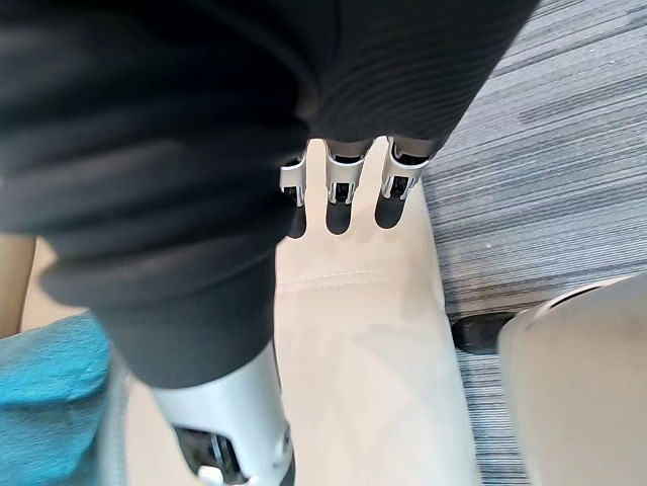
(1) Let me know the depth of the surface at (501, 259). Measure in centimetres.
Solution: About 56.1 centimetres from the camera.
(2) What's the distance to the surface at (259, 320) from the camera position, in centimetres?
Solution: Close to 6.6 centimetres.
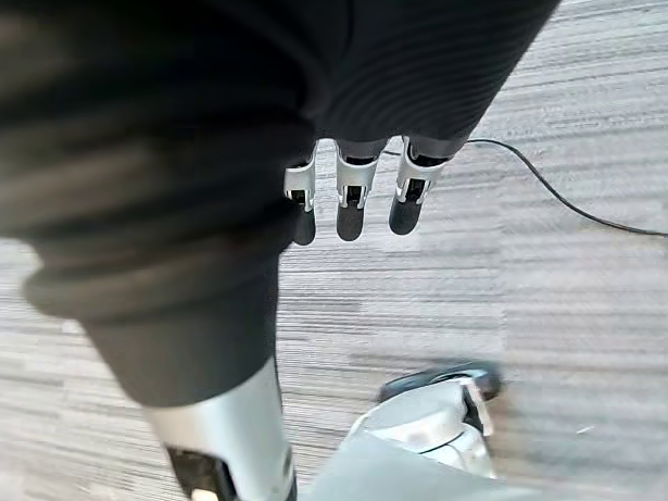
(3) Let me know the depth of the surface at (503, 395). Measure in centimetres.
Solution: About 53.4 centimetres from the camera.
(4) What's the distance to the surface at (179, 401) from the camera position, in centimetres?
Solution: Close to 5.8 centimetres.
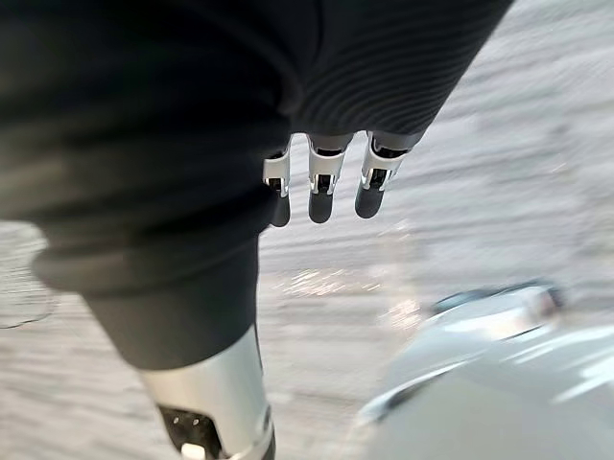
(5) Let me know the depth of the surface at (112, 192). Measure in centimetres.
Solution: About 4.8 centimetres from the camera.
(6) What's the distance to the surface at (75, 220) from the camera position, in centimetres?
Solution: Close to 4.9 centimetres.
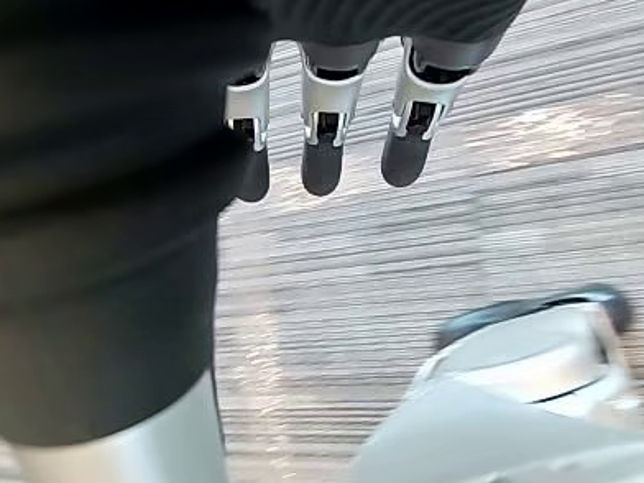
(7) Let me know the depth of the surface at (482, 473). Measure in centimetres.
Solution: About 16.2 centimetres from the camera.
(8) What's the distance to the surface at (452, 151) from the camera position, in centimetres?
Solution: Close to 54.6 centimetres.
